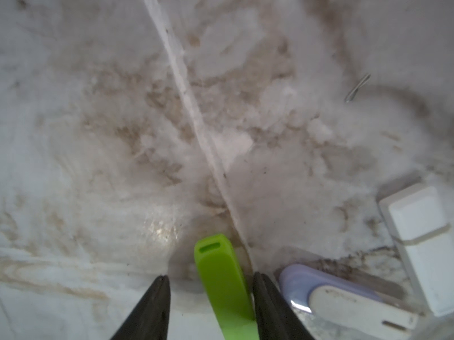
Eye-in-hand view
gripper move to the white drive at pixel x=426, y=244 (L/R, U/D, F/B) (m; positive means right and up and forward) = [+0.085, +0.031, -0.006]
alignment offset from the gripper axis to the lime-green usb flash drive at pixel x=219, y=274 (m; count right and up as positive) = [+0.003, +0.013]
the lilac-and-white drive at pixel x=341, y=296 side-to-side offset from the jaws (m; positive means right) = +0.054
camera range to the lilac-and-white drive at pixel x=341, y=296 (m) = 0.081
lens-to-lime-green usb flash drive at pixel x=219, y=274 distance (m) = 0.085
